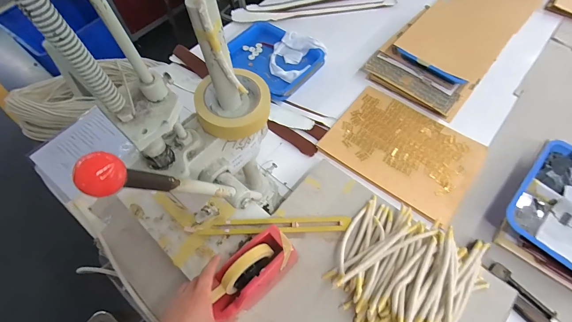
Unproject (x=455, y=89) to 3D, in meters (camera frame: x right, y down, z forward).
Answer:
(0.448, -0.190, 0.789)

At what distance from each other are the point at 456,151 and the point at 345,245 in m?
0.40

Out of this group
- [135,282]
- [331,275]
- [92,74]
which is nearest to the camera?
[92,74]

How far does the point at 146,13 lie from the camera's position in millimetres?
1757

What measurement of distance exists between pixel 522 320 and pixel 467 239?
0.16 meters

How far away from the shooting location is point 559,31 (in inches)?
36.12

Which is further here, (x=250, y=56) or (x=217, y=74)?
(x=250, y=56)

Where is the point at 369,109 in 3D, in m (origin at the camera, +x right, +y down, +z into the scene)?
(0.230, -0.142, 0.817)

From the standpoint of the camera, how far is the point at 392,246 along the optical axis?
0.56 m

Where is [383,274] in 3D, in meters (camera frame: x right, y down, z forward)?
(0.177, 0.204, 0.539)

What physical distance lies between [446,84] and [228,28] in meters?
0.67

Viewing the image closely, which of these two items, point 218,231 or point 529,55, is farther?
point 529,55

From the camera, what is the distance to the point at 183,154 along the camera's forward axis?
0.41m

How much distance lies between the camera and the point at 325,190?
659 mm

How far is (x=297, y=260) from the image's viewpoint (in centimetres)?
58.8

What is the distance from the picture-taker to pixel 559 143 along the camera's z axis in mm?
673

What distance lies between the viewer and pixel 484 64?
0.79m

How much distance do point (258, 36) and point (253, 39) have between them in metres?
0.02

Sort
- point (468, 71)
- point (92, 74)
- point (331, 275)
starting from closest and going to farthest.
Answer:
point (92, 74) → point (331, 275) → point (468, 71)

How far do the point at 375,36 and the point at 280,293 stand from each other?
78.6 centimetres

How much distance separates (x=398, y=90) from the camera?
821mm

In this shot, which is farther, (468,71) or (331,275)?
(468,71)

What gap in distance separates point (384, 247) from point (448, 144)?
378mm
